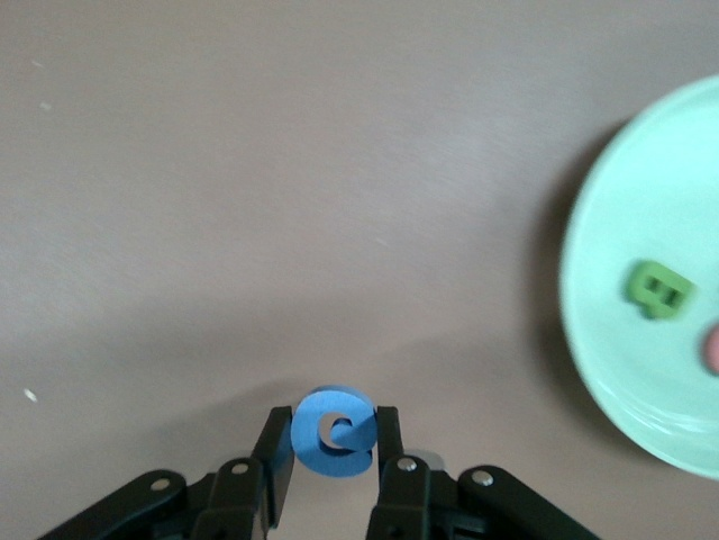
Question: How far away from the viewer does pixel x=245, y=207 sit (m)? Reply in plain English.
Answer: The depth of pixel x=245, y=207 is 0.221 m.

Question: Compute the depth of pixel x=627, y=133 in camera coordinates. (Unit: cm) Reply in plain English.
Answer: Looking through the camera, pixel x=627, y=133 is about 20.4 cm away.

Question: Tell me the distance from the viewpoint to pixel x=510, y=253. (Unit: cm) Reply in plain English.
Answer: The depth of pixel x=510, y=253 is 22.8 cm.

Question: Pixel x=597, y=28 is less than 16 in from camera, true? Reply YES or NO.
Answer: YES

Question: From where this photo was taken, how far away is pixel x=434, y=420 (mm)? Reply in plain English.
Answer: Pixel x=434, y=420 has a depth from the camera of 230 mm.

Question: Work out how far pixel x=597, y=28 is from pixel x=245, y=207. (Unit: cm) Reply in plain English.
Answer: Measured in 3D, the distance from pixel x=597, y=28 to pixel x=245, y=207 is 20.6 cm.

